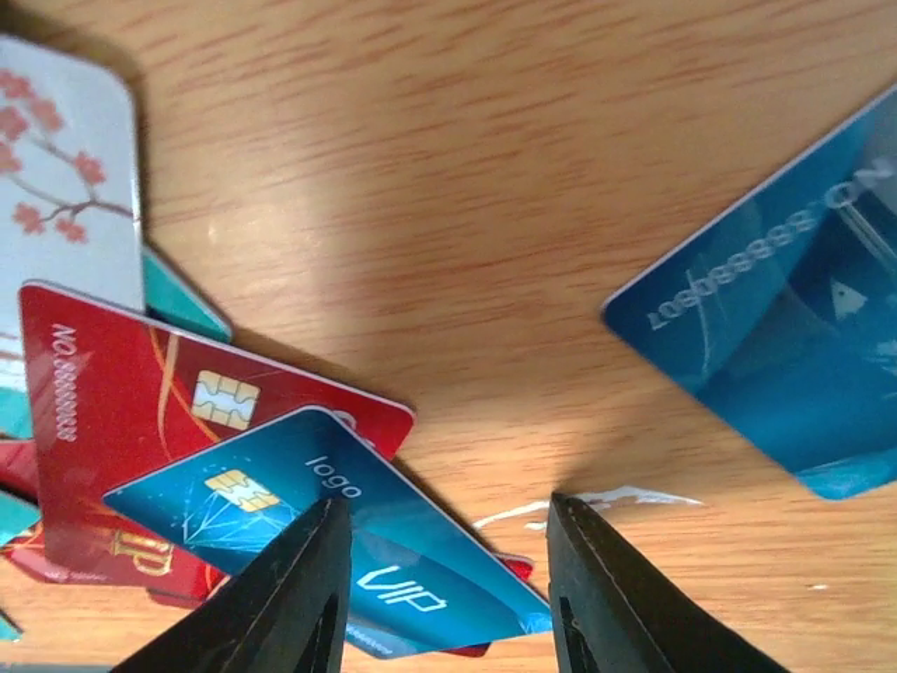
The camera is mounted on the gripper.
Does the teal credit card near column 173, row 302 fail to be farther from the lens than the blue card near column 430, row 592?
Yes.
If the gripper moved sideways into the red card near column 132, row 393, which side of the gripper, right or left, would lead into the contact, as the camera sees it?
Left.
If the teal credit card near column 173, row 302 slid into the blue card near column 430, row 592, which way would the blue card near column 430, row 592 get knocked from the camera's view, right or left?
Right.
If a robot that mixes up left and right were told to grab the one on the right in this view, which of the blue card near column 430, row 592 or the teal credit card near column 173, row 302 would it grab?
The teal credit card.
